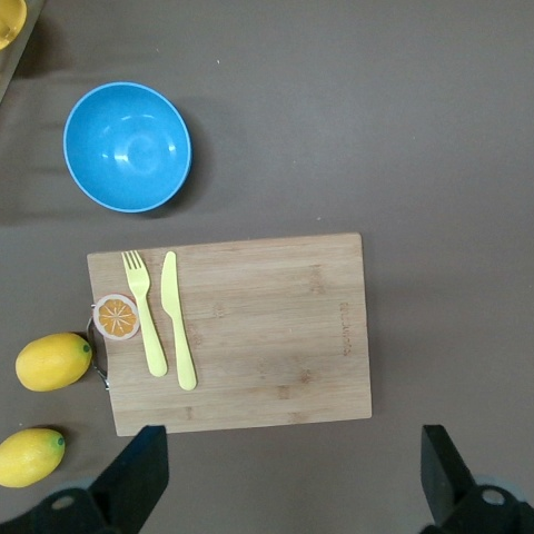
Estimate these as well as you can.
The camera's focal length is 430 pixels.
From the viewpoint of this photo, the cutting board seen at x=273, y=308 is 526mm away.
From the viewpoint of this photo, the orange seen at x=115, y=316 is 523mm away.
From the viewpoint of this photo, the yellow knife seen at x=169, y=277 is 518mm away.
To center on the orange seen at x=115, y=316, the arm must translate left.
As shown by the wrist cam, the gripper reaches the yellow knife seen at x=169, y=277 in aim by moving up.
